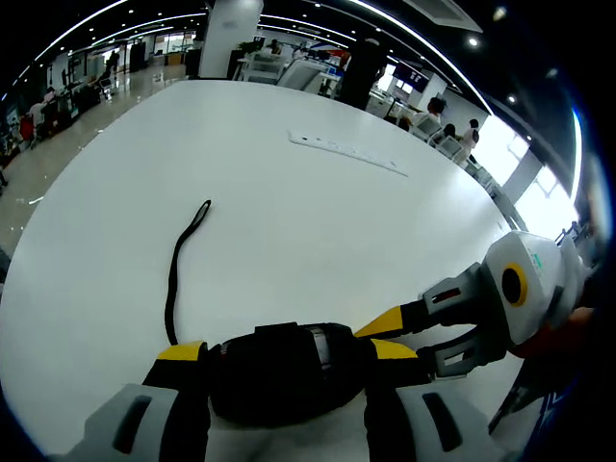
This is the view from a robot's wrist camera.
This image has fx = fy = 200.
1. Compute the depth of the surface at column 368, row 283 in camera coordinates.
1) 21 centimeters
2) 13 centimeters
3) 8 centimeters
1)
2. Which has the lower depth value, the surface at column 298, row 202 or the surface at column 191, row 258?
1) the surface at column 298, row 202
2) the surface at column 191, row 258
2)
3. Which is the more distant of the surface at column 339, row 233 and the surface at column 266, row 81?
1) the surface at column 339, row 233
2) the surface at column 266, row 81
2)
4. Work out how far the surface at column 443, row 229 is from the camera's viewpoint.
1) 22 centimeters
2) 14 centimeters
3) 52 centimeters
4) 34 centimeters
4)
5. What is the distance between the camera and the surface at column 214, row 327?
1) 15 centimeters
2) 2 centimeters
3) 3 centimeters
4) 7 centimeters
1)
